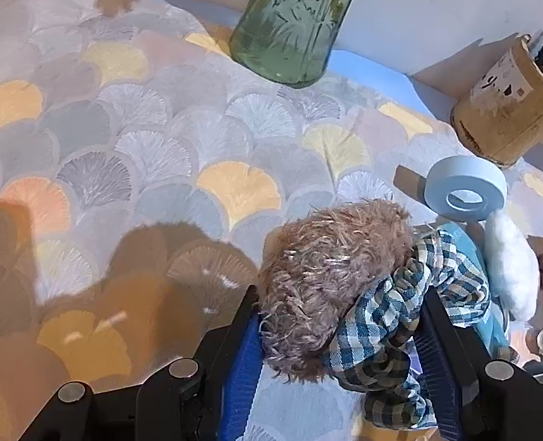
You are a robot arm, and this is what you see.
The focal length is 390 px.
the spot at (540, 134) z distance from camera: 30.0 centimetres
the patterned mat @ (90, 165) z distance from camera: 23.3 centimetres
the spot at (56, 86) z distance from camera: 24.9 centimetres
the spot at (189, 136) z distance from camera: 26.5 centimetres
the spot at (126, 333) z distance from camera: 19.8 centimetres
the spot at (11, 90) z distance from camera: 23.5 centimetres
